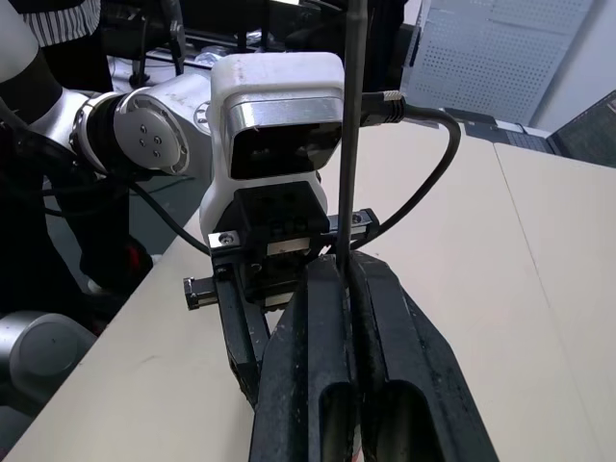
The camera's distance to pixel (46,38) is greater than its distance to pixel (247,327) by 484mm.
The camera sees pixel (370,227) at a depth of 191mm.
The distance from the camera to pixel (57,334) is 381mm.
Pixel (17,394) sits 353mm from the camera.
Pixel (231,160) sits 138mm from the camera.
